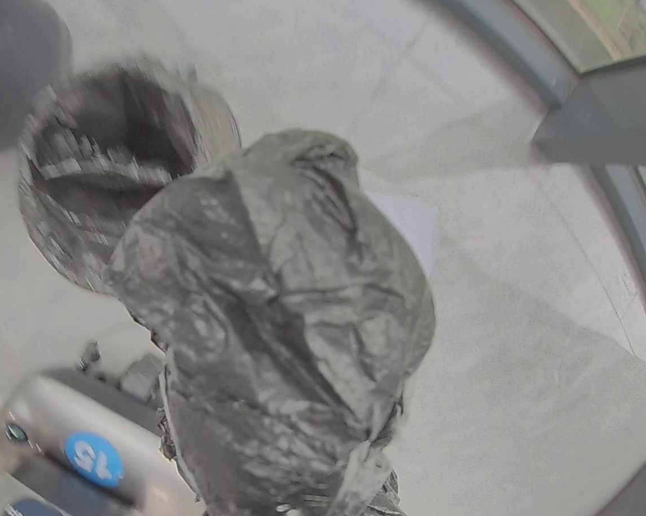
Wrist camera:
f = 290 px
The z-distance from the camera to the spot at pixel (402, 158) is 19.1 in.
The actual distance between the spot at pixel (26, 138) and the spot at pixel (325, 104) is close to 16.3 in.
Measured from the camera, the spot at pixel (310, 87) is 17.7 in away.
